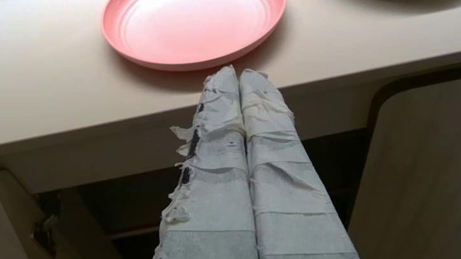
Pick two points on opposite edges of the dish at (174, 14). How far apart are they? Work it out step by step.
True span ≈ 19.3 cm
Opposite edges: (101, 22), (285, 4)
Span in pixels = √((285 - 101)² + (22 - 4)²) = 185 px
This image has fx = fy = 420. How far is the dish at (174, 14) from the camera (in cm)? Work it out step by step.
Distance from the camera = focal length × true span / span in pixels = 420 × 19.3 / 185 = 43.8 cm
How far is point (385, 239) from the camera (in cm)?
65.0
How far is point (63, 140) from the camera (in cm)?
37.6
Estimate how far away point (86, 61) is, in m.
0.431
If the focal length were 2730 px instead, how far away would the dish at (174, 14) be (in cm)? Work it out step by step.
Distance from the camera = focal length × true span / span in pixels = 2730 × 19.3 / 185 = 284.8 cm
